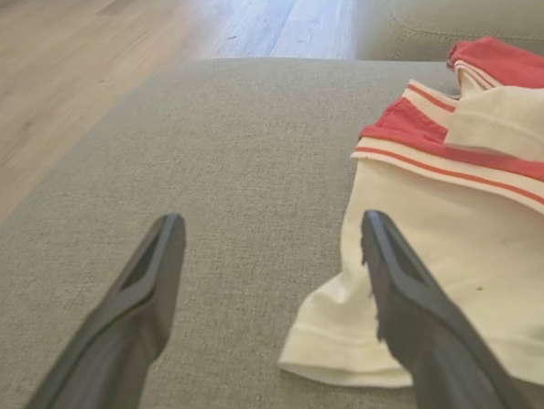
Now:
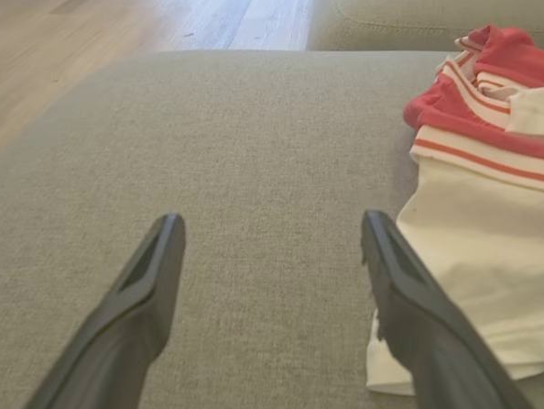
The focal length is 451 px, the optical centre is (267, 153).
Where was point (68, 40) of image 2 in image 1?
[113, 41]
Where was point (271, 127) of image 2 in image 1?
[336, 142]
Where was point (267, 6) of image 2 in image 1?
[310, 10]
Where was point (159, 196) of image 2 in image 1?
[225, 214]
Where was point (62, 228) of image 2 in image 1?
[128, 243]
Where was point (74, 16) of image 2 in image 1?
[120, 17]
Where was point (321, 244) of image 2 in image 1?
hidden
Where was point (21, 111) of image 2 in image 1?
[68, 110]
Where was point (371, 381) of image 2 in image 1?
out of view
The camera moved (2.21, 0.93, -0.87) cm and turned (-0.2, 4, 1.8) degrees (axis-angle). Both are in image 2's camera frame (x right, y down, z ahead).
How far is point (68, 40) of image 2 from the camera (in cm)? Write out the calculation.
Same point in image 1: (113, 41)
Lens distortion: small
Without the rotation = (113, 41) rotated by (0.2, -4, -1.8) degrees = (73, 42)
Parallax in x = 73 - 68 = 5 px, too small to triangulate
Depth ≈ 130.7 cm
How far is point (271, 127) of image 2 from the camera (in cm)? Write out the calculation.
Same point in image 1: (336, 142)
Lens distortion: small
Without the rotation = (336, 142) rotated by (0.2, -4, -1.8) degrees = (304, 139)
Parallax in x = 304 - 271 = 33 px
Pixels from centre = 304 - 267 = 37 px
Depth = (focal length × move right - pixels from centre × move ahead) / parallax = (451 × 2.21 - 37 × (-0.87)) / 33 = (996.71 - (-32.19)) / 33 = 1028.9 / 33 = 31.2 cm
